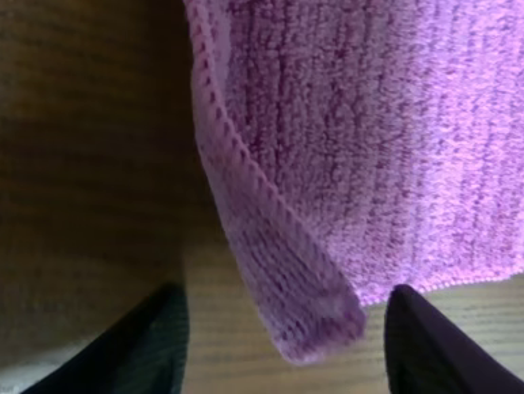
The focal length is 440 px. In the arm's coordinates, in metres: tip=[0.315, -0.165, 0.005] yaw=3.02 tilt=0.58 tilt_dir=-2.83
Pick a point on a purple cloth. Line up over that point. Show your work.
Purple cloth: at (452, 74)
Where the gripper would land: (278, 306)
Error right in the picture: about 0.056 m
Error up in the picture: about 0.048 m
Picture right, in the arm's axes = (cos(yaw), sin(yaw)) = (cos(3.02), sin(3.02)) = (-0.993, 0.121)
Picture up, in the arm's axes = (-sin(yaw), cos(yaw)) = (-0.121, -0.993)
Move = error right * picture right + error up * picture up = 0.056 * (-0.993, 0.121) + 0.048 * (-0.121, -0.993) = (-0.061, -0.041) m
Target = tip + move = (0.315, -0.165) + (-0.061, -0.041) = (0.254, -0.206) m
Distance to move = sqrt((-0.061)^2 + (-0.041)^2) = 0.073 m
Lined up before the move (within 0.02 m)? 0.073 >= 0.02, so no
